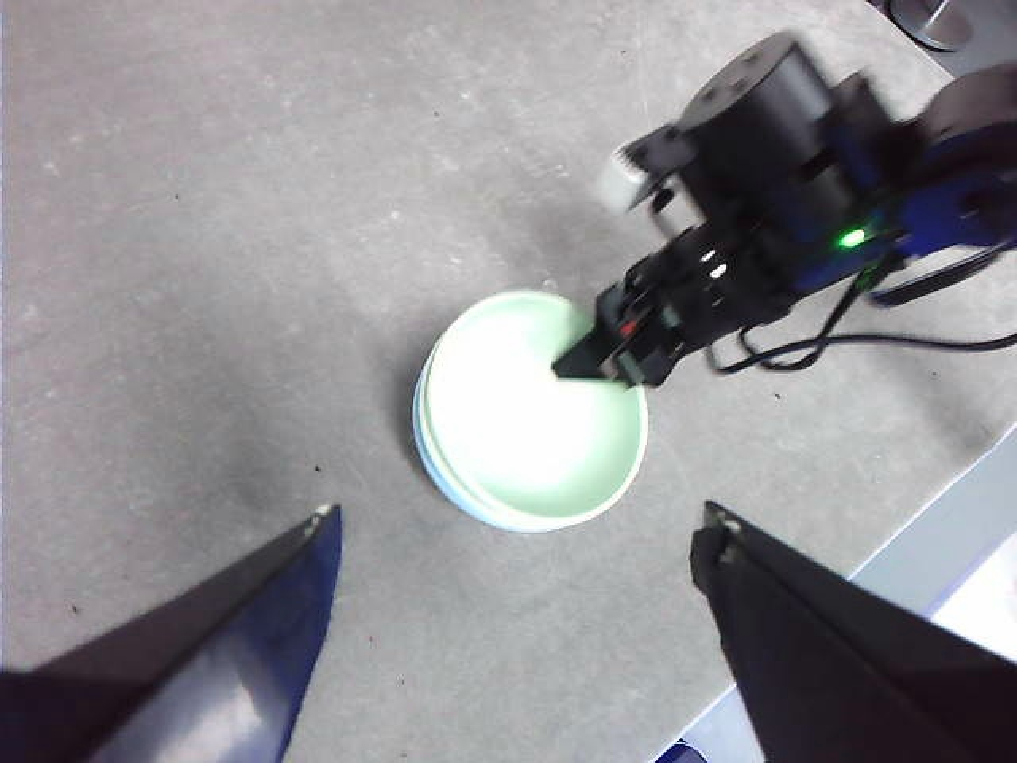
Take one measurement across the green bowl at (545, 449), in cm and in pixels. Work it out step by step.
Real size ≈ 14.7 cm
Opposite edges: (464, 314), (600, 510)
Size in pixels = √((600 - 464)² + (510 - 314)²) = 239 px
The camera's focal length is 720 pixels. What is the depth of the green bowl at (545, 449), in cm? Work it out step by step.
Depth = focal length × real size / size in pixels = 720 × 14.7 / 239 = 44.3 cm
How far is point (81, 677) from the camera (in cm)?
6.8
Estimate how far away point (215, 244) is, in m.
0.525
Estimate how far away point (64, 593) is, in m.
0.395
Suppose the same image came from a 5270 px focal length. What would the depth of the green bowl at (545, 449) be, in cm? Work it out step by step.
Depth = focal length × real size / size in pixels = 5270 × 14.7 / 239 = 324.1 cm
